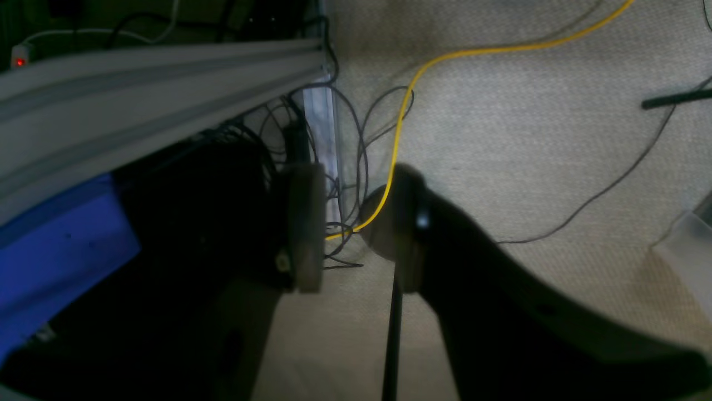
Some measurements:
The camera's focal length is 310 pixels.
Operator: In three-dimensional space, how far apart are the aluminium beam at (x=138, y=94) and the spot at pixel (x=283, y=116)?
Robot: 46.9cm
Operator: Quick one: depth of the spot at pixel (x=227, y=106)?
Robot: 26.9cm
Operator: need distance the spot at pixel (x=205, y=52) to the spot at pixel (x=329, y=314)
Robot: 87.3cm
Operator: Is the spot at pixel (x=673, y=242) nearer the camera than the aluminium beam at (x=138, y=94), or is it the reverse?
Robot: the aluminium beam at (x=138, y=94)
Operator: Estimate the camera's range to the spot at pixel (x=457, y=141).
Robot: 63.1cm
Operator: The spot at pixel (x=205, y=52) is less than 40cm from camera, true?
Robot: yes
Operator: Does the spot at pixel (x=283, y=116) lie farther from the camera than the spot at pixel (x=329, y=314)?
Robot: no
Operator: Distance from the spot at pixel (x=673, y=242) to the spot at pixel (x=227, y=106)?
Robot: 92.4cm
